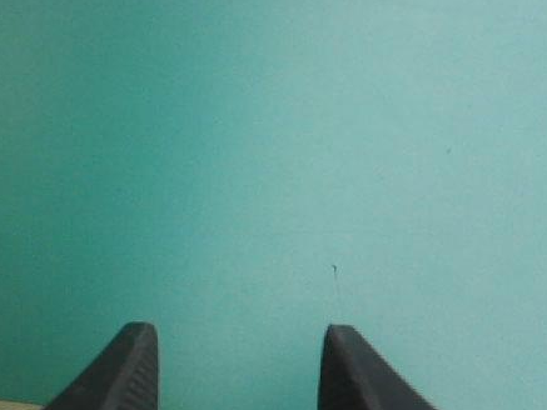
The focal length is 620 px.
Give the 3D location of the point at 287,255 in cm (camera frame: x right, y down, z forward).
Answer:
(0.7, 2.7, 32.8)

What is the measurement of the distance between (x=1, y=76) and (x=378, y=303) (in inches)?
10.37

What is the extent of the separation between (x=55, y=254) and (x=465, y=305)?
22.0 centimetres

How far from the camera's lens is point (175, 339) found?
12.67 inches

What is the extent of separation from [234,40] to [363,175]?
114mm

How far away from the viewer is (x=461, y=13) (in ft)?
1.194

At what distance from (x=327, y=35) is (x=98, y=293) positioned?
0.648 feet

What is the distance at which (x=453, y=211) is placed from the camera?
1.077ft

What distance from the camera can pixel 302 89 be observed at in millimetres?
356

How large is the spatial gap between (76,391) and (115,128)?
0.946ft

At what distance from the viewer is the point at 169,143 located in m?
0.354

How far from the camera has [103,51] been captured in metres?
0.376

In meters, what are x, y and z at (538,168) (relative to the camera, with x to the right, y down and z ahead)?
(0.137, -0.019, 0.332)

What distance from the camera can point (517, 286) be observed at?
0.315 meters

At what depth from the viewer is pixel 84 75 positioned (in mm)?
372

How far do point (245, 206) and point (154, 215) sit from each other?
5.2 cm

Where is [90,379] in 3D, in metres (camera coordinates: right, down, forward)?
(-0.028, 0.027, 0.093)

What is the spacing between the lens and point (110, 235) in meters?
0.342
